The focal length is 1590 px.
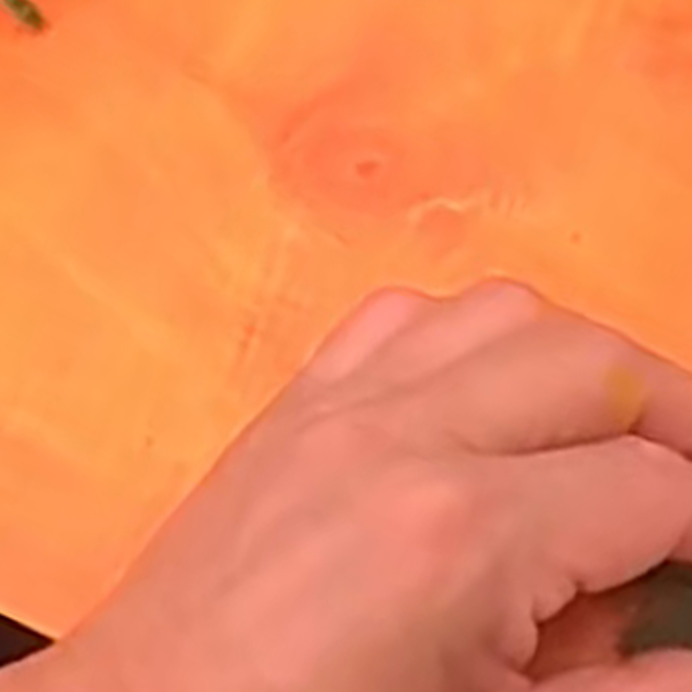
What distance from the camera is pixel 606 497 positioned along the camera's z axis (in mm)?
251

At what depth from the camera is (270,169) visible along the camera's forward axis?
1.103 feet

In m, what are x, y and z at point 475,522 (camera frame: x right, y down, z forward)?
(0.020, 0.027, 0.241)

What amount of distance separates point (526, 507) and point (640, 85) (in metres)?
0.126

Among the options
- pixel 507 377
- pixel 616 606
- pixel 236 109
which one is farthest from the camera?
pixel 236 109

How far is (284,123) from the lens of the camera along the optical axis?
0.339m

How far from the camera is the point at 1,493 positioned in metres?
0.318

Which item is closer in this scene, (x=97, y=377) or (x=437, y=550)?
(x=437, y=550)

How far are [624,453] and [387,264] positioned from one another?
0.087 metres

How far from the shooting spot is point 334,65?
1.125 ft

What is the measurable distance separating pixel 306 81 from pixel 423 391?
4.02 inches

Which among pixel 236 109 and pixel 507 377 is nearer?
pixel 507 377

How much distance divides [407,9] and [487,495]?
0.140 m

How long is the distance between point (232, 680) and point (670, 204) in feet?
0.473

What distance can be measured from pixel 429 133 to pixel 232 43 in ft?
0.155

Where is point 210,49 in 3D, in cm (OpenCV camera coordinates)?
(-2.9, -6.3, 34.6)

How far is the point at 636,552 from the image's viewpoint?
0.256 metres

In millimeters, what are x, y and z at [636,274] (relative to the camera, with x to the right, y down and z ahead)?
(59, -15, 323)

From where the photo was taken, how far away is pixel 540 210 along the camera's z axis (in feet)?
1.081

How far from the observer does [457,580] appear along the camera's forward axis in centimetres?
24.0

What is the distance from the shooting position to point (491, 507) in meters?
0.242

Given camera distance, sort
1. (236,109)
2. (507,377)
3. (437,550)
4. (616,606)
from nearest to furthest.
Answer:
(437,550) → (507,377) → (616,606) → (236,109)

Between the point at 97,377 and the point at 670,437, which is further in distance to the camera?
the point at 97,377
